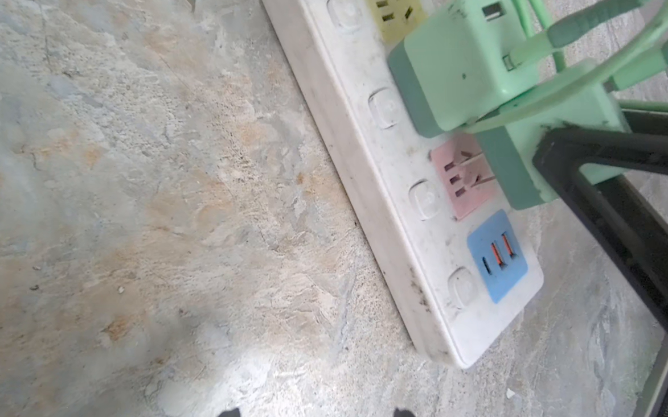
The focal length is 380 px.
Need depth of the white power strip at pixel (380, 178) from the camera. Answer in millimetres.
About 165 millimetres from the camera.
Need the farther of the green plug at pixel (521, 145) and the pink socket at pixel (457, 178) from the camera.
The pink socket is farther.
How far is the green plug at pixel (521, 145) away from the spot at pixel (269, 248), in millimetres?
Around 111 millimetres.
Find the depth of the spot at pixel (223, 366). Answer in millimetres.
Maybe 150 millimetres.
